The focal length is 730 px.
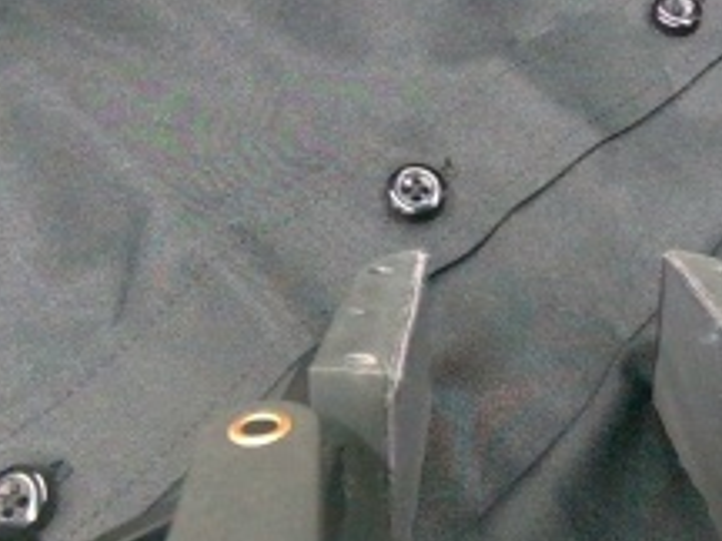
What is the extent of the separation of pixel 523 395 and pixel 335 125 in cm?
6.2

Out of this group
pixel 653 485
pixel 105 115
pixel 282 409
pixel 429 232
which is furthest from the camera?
pixel 105 115

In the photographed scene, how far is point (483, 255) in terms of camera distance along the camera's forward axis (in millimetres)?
117

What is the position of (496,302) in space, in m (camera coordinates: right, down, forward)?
(0.021, 0.005, 0.112)

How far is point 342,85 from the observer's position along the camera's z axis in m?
0.143

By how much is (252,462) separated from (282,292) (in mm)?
59

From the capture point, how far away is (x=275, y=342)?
0.115 m

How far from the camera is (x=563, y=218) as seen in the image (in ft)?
0.387

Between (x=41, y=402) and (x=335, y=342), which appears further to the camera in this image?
(x=41, y=402)

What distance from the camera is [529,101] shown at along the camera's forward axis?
132mm

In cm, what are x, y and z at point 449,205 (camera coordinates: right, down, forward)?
(1.5, -1.1, 12.2)

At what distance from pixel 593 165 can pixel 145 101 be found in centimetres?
8.8

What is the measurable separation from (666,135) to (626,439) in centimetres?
5.8

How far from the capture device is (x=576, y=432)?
0.100 metres

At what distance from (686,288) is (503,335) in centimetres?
3.7

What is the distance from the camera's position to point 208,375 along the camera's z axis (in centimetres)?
11.5

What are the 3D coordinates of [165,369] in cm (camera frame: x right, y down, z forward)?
(-2.9, 1.5, 11.8)

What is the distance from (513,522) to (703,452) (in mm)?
31

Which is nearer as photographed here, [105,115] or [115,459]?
[115,459]

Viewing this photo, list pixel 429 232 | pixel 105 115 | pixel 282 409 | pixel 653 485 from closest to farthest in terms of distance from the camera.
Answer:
pixel 282 409 < pixel 653 485 < pixel 429 232 < pixel 105 115

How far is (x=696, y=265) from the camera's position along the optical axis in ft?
0.262

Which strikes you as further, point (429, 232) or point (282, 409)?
point (429, 232)

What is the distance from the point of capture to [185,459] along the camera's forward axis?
0.355ft
